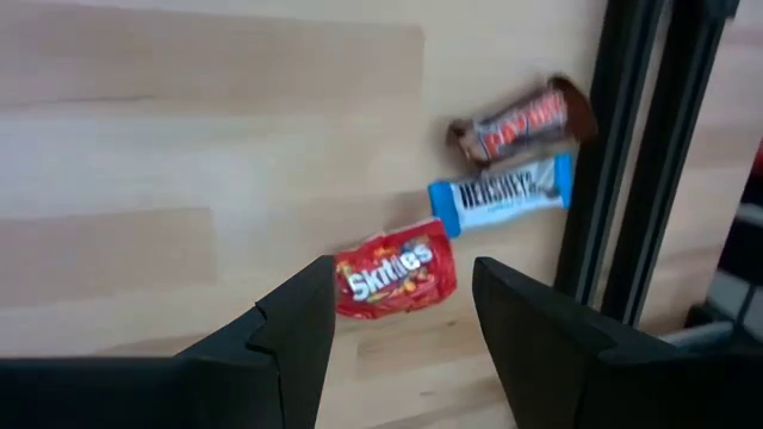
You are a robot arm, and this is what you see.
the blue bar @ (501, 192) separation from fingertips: 140 millimetres
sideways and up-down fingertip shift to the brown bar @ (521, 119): right: 67 millimetres; up: 28 millimetres
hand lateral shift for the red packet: left: 3 millimetres
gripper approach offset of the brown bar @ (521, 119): 121 millimetres
